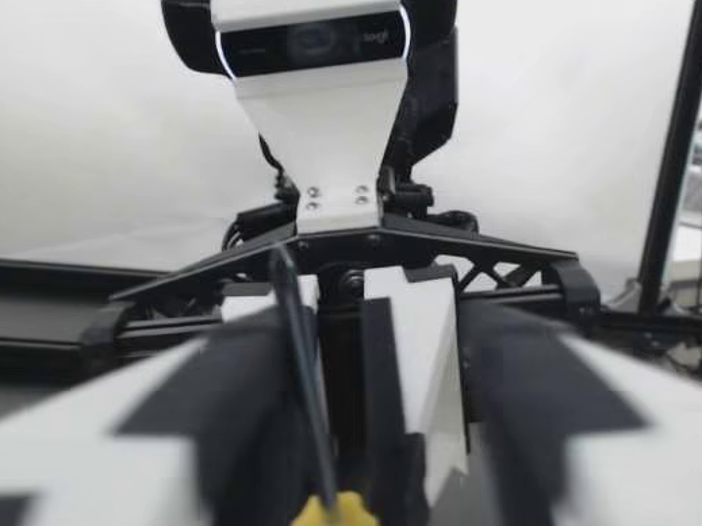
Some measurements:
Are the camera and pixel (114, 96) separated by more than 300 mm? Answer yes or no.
Yes
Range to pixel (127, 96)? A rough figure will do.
812 mm
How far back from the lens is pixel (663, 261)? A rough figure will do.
811 mm
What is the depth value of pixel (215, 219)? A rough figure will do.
877 mm
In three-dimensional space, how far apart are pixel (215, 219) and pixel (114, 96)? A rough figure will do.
153 mm
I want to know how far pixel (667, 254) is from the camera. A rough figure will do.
809 mm
